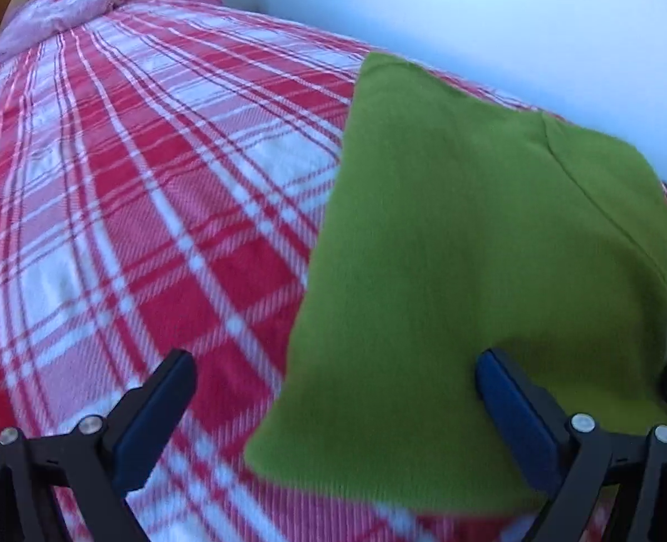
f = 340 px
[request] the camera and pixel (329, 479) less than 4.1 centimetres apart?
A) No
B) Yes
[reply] A
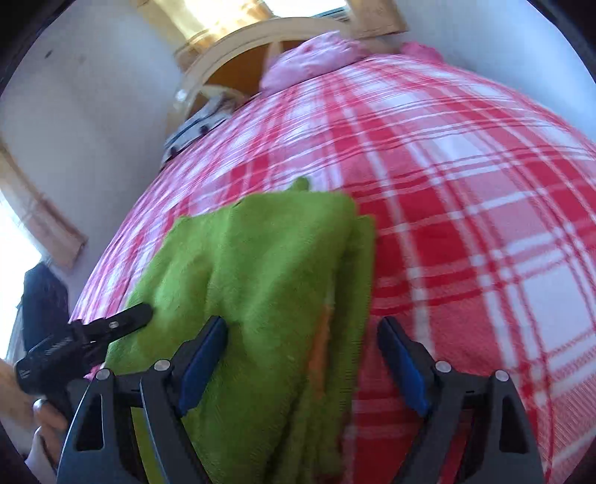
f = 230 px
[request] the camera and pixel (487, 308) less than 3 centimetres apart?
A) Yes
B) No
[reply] B
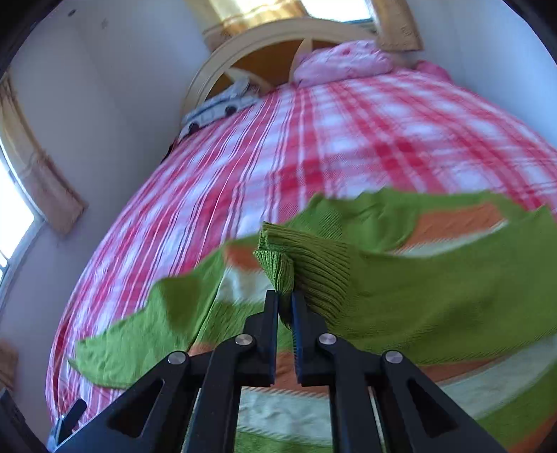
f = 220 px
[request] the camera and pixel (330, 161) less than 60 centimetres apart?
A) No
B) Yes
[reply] B
